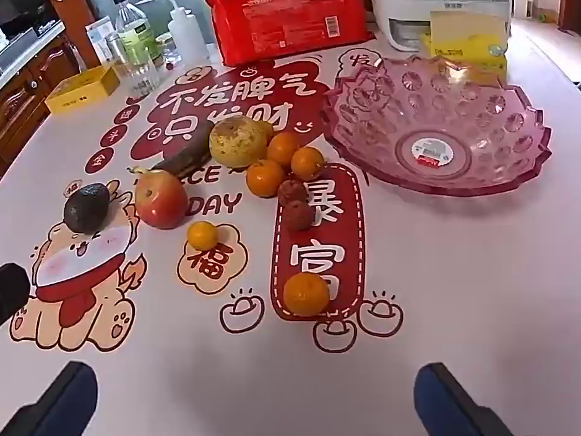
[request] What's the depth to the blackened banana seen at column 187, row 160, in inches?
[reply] Its depth is about 19.3 in.
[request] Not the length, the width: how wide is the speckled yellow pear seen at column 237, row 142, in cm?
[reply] My estimate is 7.4 cm.
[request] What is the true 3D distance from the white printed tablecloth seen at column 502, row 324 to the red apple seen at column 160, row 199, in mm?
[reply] That's roughly 382 mm.
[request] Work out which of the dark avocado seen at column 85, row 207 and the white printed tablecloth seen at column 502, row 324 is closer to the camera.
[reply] The white printed tablecloth is the nearer one.
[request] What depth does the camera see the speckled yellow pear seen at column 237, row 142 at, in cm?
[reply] I'd say 44.1 cm.
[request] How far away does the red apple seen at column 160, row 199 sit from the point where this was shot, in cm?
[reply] 42.3 cm or so.
